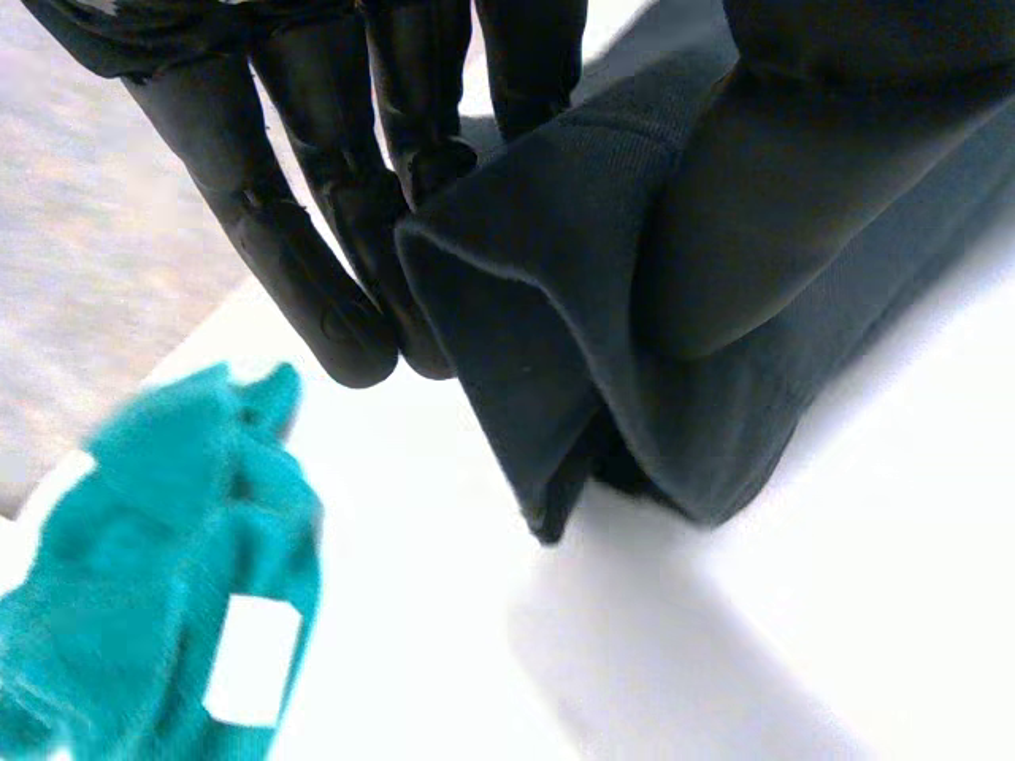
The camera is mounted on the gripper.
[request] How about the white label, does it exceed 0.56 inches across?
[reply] yes
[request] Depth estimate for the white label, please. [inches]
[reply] 10 inches
